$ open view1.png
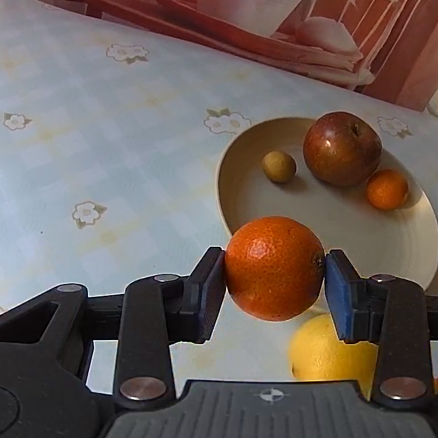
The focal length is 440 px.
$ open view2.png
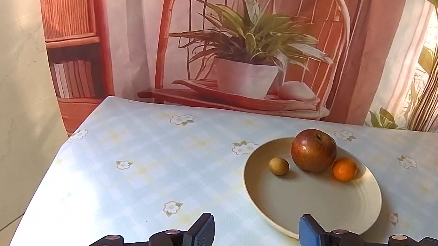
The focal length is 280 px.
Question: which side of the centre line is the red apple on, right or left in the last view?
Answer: right

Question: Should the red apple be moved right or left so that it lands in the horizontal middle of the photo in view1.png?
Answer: left

